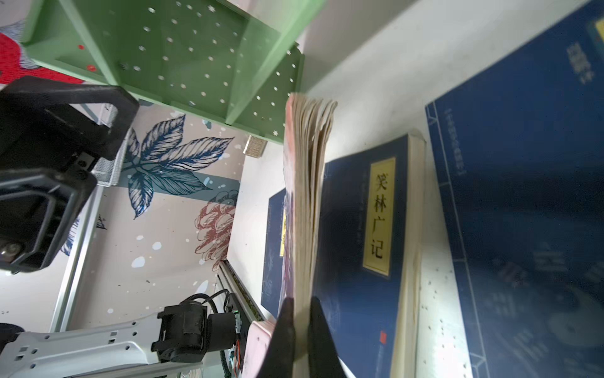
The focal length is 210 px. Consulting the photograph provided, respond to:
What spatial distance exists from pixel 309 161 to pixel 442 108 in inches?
5.14

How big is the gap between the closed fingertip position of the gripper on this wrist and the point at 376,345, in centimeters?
10.6

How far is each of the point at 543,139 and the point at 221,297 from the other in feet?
2.37

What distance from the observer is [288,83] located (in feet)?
1.39

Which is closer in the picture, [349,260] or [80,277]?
[349,260]

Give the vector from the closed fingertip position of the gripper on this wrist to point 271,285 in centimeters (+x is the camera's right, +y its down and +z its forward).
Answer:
(-4.6, 10.1, 24.9)

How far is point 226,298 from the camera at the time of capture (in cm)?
54.2

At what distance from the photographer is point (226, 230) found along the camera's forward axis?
752 millimetres

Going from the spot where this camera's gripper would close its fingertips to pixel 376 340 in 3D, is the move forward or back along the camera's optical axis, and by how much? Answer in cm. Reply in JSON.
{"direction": "forward", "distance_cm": 6.5}

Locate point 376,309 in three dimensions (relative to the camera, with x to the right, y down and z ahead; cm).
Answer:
(5.9, 9.1, 16.7)

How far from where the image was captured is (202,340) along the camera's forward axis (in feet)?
1.28

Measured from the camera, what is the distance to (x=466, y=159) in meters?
0.14

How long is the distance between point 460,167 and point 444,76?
8.0 cm

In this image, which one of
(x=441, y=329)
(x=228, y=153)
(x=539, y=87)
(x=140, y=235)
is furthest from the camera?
(x=228, y=153)

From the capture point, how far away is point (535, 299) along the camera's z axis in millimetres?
105

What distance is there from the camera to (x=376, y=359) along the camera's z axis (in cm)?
15.6

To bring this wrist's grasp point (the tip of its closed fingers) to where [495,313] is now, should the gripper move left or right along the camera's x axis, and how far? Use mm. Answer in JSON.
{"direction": "right", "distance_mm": 109}

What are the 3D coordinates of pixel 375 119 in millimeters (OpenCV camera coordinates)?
(82, -68, 235)

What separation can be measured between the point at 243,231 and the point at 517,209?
54.3 centimetres

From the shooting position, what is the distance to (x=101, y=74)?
286 mm

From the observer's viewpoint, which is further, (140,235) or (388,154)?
(140,235)

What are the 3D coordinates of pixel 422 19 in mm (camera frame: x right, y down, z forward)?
(117, -151, 205)

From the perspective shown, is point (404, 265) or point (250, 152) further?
point (250, 152)

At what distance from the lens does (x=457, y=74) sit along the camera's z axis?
0.549ft

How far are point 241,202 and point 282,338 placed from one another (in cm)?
60.0

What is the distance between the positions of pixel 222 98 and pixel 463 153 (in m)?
0.35

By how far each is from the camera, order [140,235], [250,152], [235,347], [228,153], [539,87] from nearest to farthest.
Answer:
[539,87]
[235,347]
[250,152]
[140,235]
[228,153]
